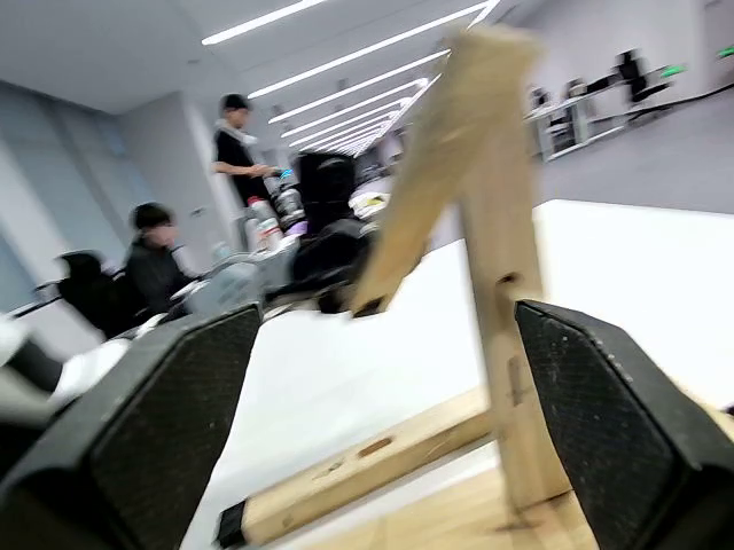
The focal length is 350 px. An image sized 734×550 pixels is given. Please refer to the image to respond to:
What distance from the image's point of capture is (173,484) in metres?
0.063

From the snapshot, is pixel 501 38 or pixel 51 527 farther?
pixel 501 38

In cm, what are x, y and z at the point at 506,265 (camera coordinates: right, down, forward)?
(5.5, -1.2, 15.2)

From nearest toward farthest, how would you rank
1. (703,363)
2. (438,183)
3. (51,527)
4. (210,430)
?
(51,527) < (210,430) < (438,183) < (703,363)

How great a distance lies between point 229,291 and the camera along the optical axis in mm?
284

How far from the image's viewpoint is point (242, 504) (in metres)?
0.271

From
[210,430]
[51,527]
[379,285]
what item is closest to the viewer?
[51,527]

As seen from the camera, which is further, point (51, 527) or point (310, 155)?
point (310, 155)

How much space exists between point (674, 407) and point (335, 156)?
0.250m

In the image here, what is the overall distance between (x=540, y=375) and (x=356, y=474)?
8.45 inches

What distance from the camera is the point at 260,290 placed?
258 mm

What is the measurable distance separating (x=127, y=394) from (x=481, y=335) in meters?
0.143

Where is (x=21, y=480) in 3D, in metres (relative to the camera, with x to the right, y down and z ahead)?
(-0.045, 0.024, 0.043)

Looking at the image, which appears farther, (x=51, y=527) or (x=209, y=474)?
(x=209, y=474)

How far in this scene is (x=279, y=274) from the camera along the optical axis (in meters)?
0.250

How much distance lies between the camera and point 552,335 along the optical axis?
80mm

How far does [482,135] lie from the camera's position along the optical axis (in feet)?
0.356

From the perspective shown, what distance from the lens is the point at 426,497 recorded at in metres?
0.243

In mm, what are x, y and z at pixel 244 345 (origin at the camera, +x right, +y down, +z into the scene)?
(-35, 14, 90)

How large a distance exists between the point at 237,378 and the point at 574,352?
77mm

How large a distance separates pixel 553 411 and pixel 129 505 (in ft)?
0.277

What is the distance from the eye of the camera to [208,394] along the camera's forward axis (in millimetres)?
73
